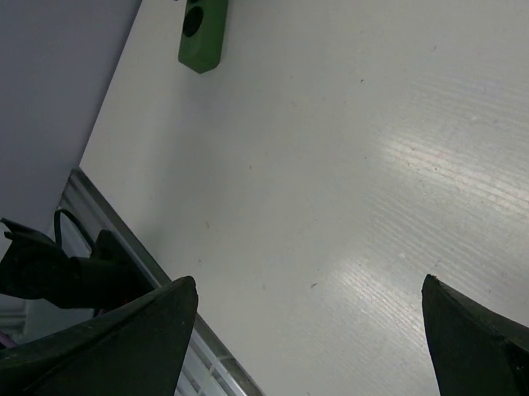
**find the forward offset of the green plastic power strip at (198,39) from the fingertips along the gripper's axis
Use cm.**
37.8 centimeters.

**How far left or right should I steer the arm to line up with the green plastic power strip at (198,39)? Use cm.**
13.8 centimeters to the left.

